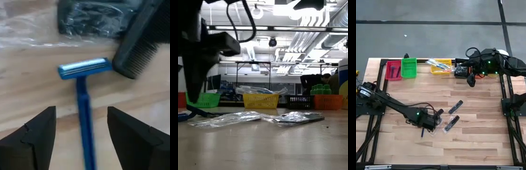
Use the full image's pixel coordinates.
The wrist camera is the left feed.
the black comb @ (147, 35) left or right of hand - Right.
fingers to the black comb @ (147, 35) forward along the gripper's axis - 2.0 cm.
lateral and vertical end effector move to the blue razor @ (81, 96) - Right: 0.1 cm; up: 0.6 cm.
